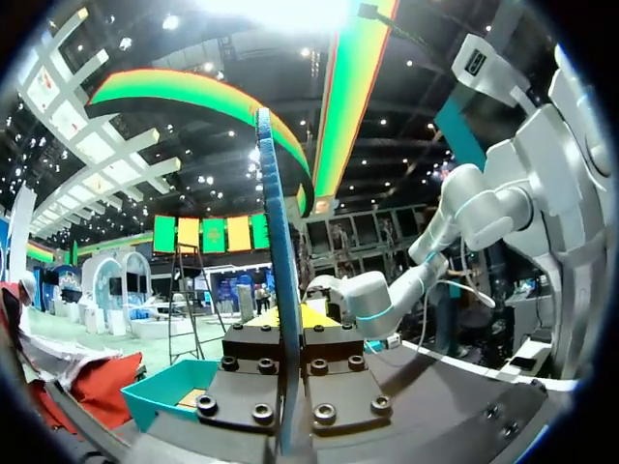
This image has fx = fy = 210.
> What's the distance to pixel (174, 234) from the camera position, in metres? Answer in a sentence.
Pixel (174, 234) lies at roughly 5.993m from the camera.
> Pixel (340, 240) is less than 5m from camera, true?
Yes.
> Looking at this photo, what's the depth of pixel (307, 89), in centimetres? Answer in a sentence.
The z-distance from the camera to pixel (307, 89) is 362.3cm.
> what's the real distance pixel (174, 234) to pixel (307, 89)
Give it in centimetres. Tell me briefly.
Straight-line distance, pixel (174, 234) to pixel (307, 89): 594.5cm.
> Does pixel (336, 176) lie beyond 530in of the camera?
No.
